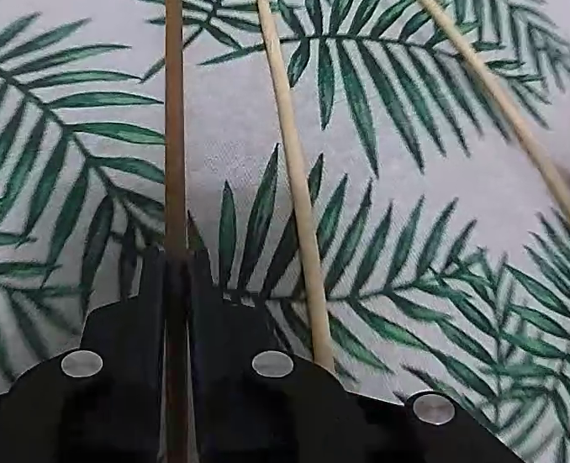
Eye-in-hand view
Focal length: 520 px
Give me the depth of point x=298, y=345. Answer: It's 16 cm away.
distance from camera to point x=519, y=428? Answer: Around 16 cm.
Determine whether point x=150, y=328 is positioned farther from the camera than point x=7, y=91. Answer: no
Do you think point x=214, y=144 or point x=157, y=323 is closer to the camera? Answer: Point x=157, y=323 is nearer.
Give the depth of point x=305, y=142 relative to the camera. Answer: Maybe 18 cm.
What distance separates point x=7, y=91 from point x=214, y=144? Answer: Roughly 8 cm in a straight line.
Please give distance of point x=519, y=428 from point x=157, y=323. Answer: It comes to 14 cm.
